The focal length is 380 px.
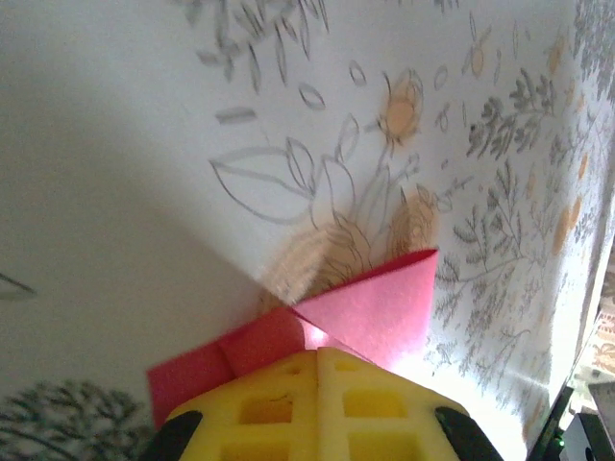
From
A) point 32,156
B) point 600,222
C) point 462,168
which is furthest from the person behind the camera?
point 600,222

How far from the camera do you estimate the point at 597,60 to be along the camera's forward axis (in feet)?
0.82

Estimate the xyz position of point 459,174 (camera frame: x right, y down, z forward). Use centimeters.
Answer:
(5.4, -2.0, 13.4)

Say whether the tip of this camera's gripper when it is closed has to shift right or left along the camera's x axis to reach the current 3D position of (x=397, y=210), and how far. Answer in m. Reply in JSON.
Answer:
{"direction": "right", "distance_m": 0.023}

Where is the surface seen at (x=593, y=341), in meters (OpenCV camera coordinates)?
(0.482, 0.188, 0.631)

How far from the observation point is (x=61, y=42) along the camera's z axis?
4.6 centimetres

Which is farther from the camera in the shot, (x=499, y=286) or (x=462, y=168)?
(x=499, y=286)

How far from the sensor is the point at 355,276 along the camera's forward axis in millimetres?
101

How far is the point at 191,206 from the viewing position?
6.3 cm

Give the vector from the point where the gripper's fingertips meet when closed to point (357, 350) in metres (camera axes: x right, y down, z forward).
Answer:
(0.011, -0.001, 0.010)

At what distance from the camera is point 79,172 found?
0.05 meters

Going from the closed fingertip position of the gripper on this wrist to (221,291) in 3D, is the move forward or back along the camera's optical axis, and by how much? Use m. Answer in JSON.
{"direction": "back", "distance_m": 0.022}

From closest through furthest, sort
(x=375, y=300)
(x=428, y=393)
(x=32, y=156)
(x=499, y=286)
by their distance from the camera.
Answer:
1. (x=32, y=156)
2. (x=428, y=393)
3. (x=375, y=300)
4. (x=499, y=286)

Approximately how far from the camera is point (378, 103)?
9.3cm

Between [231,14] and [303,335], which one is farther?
[303,335]

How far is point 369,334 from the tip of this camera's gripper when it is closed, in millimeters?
20

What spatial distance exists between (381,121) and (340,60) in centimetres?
2.0

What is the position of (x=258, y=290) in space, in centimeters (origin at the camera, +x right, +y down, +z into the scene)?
(-1.1, 1.2, 7.8)

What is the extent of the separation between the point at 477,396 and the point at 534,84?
0.17 m

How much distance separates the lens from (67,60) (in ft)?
0.15

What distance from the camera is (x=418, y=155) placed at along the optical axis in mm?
112

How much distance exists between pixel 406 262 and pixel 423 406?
0.06 metres

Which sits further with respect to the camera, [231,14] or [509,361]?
[509,361]

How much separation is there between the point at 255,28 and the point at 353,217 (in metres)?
0.05

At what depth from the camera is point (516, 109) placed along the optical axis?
0.16 metres
